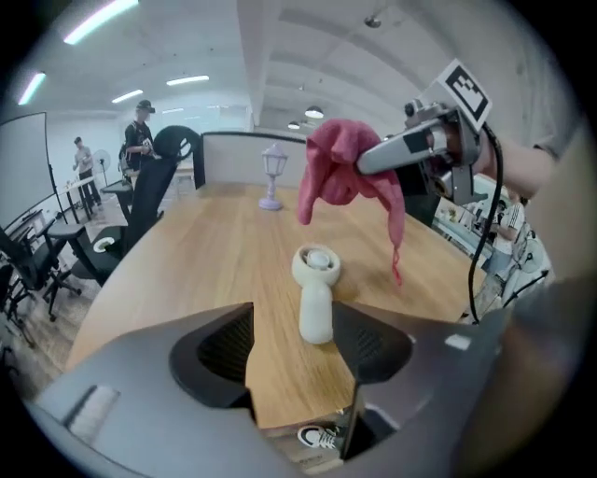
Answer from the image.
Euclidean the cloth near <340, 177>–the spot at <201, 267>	0.251 meters
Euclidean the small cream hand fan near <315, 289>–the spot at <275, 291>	0.064 meters
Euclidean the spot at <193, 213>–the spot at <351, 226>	0.490 meters
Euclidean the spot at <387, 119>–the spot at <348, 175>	7.366 meters
